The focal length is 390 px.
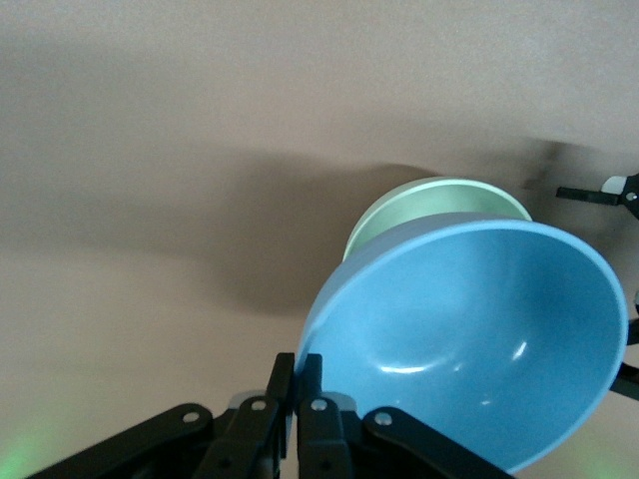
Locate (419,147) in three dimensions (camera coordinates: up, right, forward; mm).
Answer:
(68, 68, 271)

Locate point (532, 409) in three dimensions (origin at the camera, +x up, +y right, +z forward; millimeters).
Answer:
(-75, 94, 172)

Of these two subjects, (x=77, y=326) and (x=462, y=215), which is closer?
(x=462, y=215)

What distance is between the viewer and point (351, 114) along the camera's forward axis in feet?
0.853

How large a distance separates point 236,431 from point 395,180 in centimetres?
21.8

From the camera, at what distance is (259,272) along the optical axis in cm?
31.1

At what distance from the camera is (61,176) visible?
27.1 centimetres

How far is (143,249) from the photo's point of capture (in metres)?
0.298

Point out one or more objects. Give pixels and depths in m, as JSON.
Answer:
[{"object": "green bowl", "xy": [429, 200], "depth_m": 0.252}]

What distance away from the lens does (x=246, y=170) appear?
0.274 m

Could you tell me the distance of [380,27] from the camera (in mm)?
238

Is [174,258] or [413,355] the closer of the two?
[413,355]

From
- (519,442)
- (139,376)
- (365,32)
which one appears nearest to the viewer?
(519,442)

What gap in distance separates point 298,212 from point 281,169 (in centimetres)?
3.5

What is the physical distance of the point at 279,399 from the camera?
126 millimetres

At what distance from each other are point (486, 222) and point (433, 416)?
116 mm

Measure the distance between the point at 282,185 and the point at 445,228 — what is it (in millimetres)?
174

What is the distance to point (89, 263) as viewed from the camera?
0.301m
